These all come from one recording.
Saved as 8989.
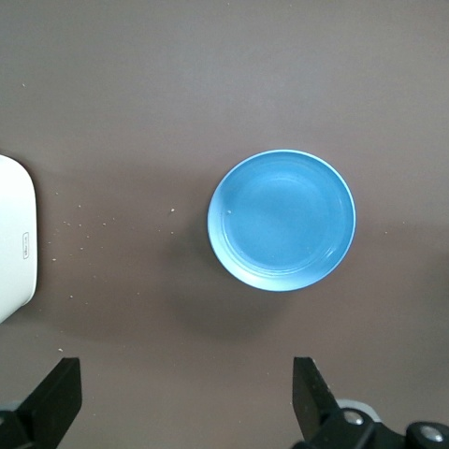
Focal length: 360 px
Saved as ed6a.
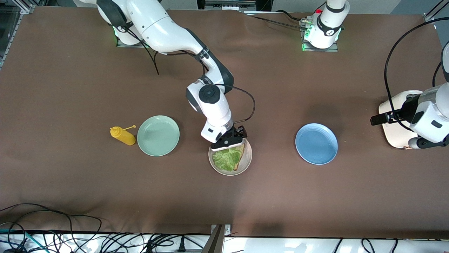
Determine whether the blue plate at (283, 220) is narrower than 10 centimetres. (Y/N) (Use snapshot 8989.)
N

